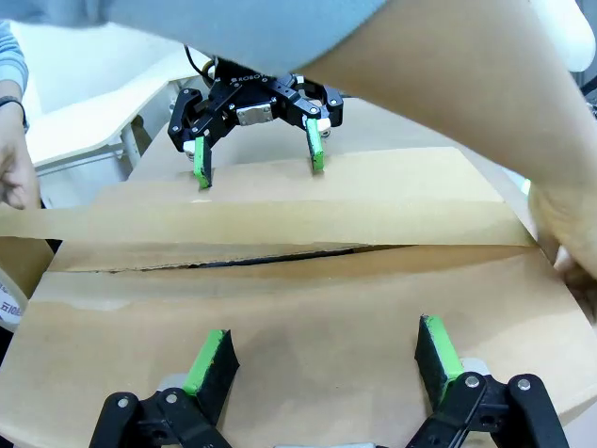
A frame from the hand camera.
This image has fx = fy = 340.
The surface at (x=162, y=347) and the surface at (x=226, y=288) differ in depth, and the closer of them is the surface at (x=162, y=347).
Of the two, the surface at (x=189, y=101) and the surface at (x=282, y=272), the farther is the surface at (x=189, y=101).
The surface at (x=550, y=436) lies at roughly 62 mm from the camera.
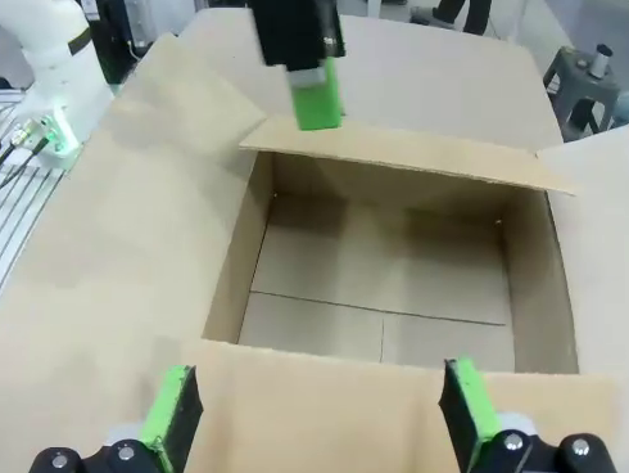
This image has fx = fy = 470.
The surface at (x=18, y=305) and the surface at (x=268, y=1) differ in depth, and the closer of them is the surface at (x=268, y=1).
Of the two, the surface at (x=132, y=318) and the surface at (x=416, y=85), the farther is the surface at (x=416, y=85).
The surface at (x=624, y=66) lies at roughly 2293 mm from the camera.
